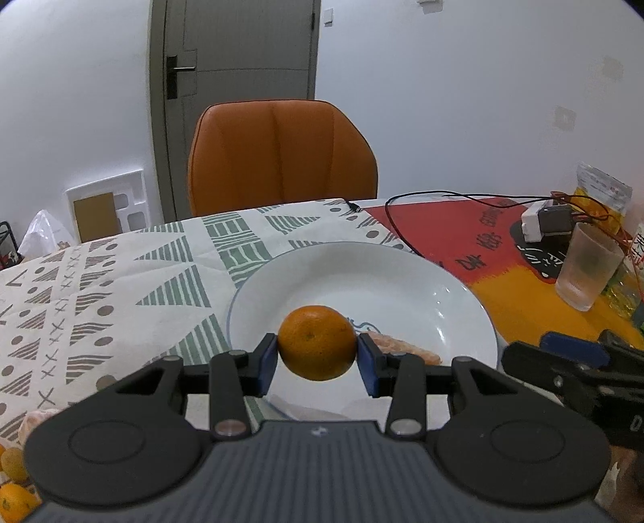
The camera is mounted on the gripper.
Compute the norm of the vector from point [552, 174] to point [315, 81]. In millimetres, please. 1358 millimeters.
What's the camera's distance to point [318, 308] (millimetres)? 149 millimeters.
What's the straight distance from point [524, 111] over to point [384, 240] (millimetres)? 597 millimeters.
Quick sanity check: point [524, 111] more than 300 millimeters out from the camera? Yes.
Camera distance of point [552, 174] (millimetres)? 539 millimeters.
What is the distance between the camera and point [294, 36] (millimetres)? 1249 millimeters.
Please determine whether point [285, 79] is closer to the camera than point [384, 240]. No.
